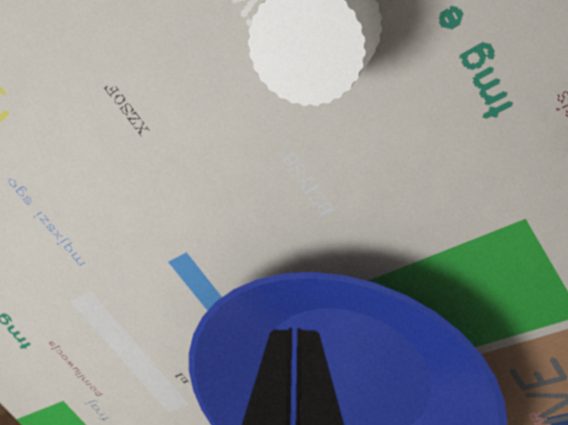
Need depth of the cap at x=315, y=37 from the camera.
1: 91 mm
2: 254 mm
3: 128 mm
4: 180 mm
4: 180 mm
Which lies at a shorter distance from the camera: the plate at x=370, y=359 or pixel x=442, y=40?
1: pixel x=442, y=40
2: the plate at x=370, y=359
1: pixel x=442, y=40
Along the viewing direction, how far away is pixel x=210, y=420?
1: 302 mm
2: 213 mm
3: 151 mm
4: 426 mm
1: 302 mm
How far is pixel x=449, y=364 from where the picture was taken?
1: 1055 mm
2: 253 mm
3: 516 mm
2: 253 mm
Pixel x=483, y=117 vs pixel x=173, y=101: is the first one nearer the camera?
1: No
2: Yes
2: Yes
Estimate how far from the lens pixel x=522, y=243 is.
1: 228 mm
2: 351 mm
1: 228 mm
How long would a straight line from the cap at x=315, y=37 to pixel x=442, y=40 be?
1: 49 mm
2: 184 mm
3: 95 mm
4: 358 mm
1: 49 mm
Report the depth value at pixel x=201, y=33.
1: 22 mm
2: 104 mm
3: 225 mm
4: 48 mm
3: 225 mm
